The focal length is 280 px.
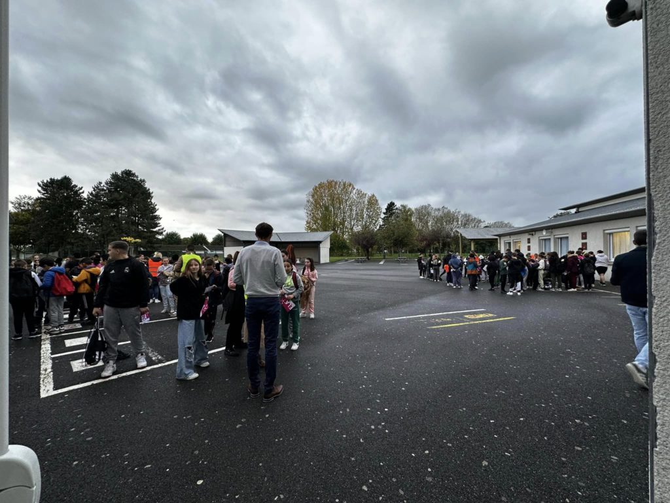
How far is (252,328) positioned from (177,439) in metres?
1.27

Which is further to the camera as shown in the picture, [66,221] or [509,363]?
[66,221]

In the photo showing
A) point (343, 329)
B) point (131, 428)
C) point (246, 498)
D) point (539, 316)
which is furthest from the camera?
point (539, 316)

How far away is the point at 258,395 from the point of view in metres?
3.66

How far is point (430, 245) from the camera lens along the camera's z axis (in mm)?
50375

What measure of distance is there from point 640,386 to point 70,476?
6.32 meters

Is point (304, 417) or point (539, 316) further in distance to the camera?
point (539, 316)

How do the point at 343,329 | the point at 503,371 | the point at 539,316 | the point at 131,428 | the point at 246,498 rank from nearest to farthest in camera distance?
the point at 246,498 → the point at 131,428 → the point at 503,371 → the point at 343,329 → the point at 539,316

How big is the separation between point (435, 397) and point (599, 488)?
61.8 inches

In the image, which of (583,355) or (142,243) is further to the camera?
(142,243)

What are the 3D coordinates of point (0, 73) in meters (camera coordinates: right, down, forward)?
(-1.33, -0.71, 1.12)

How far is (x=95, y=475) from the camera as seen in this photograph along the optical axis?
2.37 m

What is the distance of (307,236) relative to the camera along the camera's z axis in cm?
5094

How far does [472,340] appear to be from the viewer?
19.1 feet

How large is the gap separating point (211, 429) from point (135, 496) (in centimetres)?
82

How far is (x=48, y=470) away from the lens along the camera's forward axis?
2.42m

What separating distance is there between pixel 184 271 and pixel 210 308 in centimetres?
84

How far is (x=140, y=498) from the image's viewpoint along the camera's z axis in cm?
216

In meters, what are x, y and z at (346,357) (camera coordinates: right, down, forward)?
(0.20, 1.85, 4.90)

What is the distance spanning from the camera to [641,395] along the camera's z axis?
3480mm

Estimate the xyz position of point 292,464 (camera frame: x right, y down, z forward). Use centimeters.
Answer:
(-37, 186, 246)

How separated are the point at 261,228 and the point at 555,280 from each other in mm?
15749

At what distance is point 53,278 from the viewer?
22.8ft
